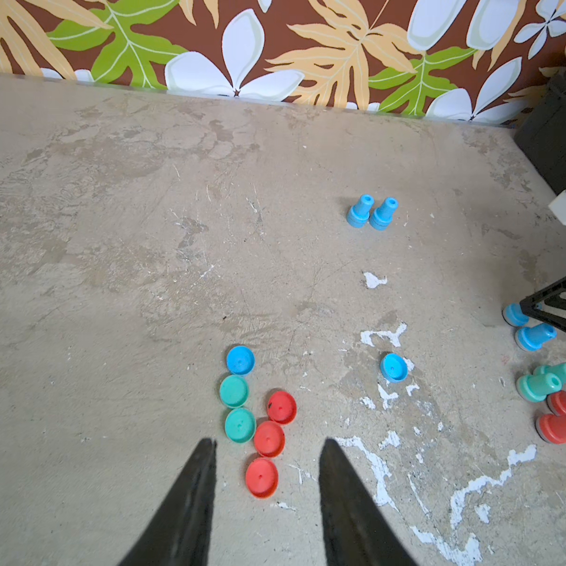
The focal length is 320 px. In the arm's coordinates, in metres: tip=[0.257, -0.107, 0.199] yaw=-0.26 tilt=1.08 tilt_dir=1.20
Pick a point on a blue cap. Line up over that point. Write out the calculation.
Blue cap: at (239, 359)
Where the gripper would land: (220, 488)
Error right in the picture ≈ 0.009 m
Error up in the picture ≈ 0.095 m
Picture right, in the arm's axes = (cos(yaw), sin(yaw)) = (cos(-0.26), sin(-0.26)) = (0.966, -0.257)
Picture up, in the arm's axes = (-sin(yaw), cos(yaw)) = (0.257, 0.966)
Move = error right × picture right + error up × picture up = 0.009 × (0.966, -0.257) + 0.095 × (0.257, 0.966) = (0.033, 0.089) m
Goal = tip + move = (0.257, -0.107) + (0.033, 0.089) = (0.290, -0.018) m
Length of the move = √(0.033² + 0.089²) = 0.095 m
Already lined up (within 0.02 m)? 0.095 ≥ 0.02, so no
